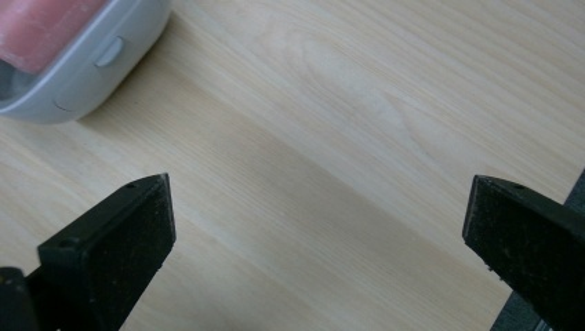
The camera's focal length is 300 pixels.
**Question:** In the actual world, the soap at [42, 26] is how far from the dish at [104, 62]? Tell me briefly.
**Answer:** About 3 cm apart.

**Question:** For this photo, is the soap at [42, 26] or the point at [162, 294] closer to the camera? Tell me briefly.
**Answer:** I'd say the soap at [42, 26].

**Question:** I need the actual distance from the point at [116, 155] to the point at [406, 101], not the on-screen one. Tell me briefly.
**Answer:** Estimated: 21 cm.

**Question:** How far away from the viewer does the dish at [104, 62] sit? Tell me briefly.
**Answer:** About 17 cm from the camera.

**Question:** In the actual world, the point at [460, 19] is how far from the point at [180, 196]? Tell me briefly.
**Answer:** About 24 cm apart.

